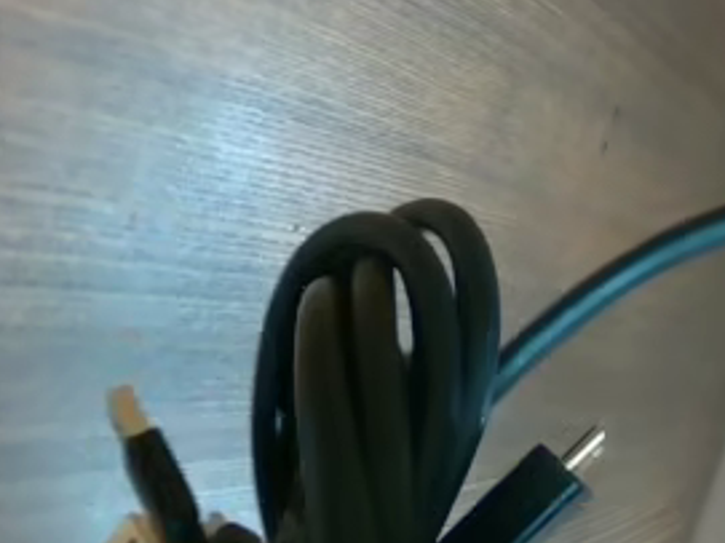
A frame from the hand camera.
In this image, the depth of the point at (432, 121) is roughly 368 mm.
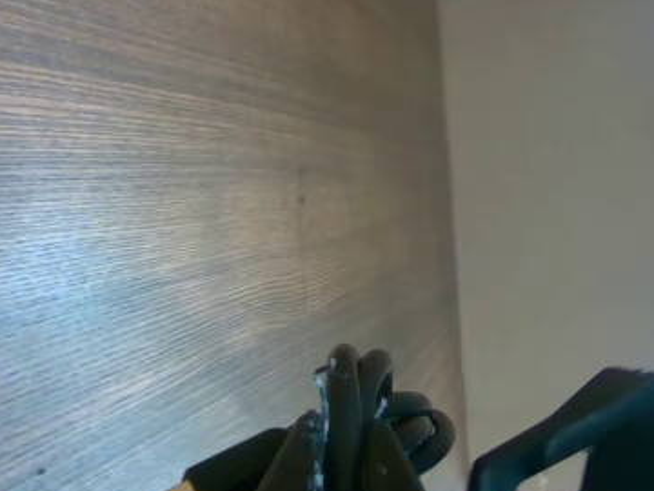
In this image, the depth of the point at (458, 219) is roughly 845 mm.
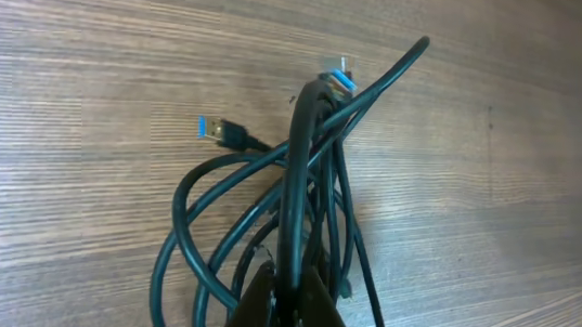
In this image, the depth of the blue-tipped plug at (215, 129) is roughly 229 mm.
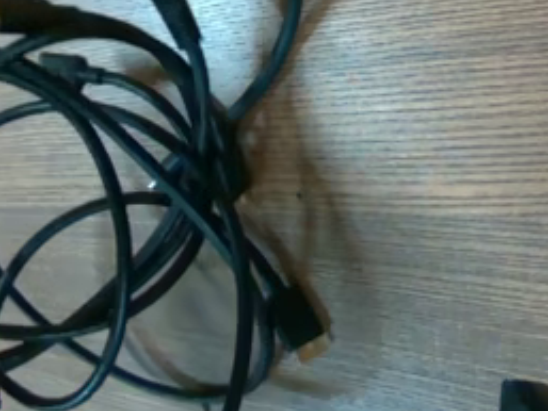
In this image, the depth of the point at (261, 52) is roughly 260 mm.
